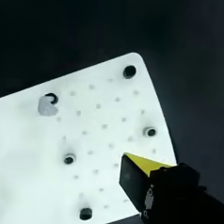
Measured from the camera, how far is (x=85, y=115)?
19.1 centimetres

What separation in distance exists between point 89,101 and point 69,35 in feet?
0.254

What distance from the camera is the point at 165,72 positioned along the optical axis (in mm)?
208

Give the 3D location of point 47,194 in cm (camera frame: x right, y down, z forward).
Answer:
(-6.0, 8.5, 18.2)

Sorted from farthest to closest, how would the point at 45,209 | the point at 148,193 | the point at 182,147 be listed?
the point at 182,147 > the point at 45,209 > the point at 148,193

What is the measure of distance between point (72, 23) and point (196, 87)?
0.515 ft

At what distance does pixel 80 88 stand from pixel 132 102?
53 mm

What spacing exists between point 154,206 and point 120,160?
0.114 metres

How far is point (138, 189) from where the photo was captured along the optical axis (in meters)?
0.093

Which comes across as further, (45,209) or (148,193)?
(45,209)

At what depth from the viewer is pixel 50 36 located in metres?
0.201

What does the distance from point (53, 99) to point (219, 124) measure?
187mm

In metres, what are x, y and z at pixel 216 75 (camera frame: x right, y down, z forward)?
(0.128, -0.037, 0.214)

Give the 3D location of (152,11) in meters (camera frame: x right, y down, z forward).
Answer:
(0.055, -0.114, 0.213)

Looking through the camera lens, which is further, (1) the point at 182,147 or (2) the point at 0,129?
(1) the point at 182,147

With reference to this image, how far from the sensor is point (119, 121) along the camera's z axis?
194mm

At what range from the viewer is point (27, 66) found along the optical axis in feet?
0.644

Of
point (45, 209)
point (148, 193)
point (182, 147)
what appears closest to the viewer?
point (148, 193)

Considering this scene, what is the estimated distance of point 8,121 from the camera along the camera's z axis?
0.184 m

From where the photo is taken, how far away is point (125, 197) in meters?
0.190

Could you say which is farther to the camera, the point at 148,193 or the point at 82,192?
the point at 82,192

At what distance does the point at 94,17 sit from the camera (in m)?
0.207

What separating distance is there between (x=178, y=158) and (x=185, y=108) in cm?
5.2
